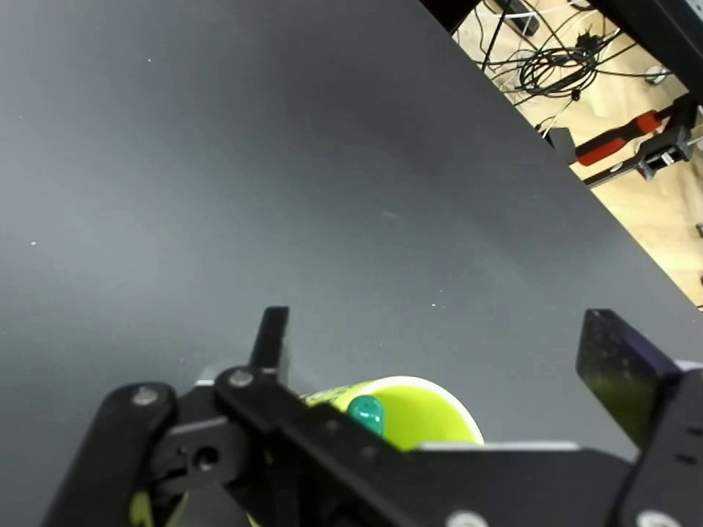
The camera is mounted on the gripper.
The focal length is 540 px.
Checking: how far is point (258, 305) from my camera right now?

Point (258, 305) sits about 30.7 cm away.

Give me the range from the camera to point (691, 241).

203.6 cm, roughly.

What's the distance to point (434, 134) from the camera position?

41.5 cm, roughly.

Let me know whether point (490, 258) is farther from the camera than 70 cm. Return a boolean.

False

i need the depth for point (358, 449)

8.7 cm from the camera.

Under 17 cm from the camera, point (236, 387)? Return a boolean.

True

